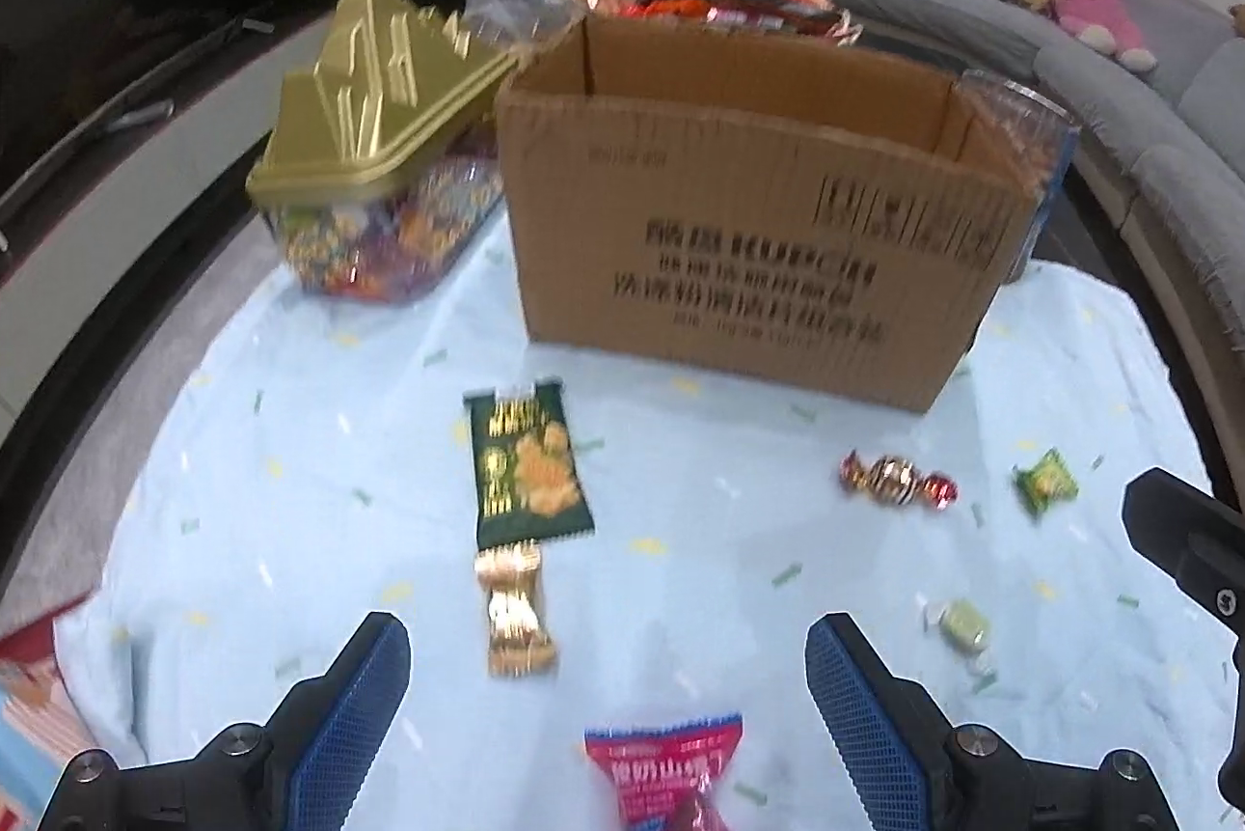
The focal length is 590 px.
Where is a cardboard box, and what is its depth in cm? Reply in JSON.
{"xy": [761, 205], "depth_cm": 22.0}
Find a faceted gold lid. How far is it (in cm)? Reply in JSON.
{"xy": [397, 82], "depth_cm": 28.8}
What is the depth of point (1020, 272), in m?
0.360
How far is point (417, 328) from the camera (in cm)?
34.3
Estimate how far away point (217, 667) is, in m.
0.229
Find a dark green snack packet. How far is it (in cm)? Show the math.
Location: (526, 470)
Edges: (474, 472), (570, 456)
Span in pixels = sqrt((570 - 474)^2 + (472 - 456)^2) = 97 px
Actual span ≈ 4.6 cm
Depth = focal length * actual span / span in pixels = 590 * 4.6 / 97 = 28.0 cm
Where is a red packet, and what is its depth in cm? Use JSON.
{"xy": [664, 775], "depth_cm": 18.5}
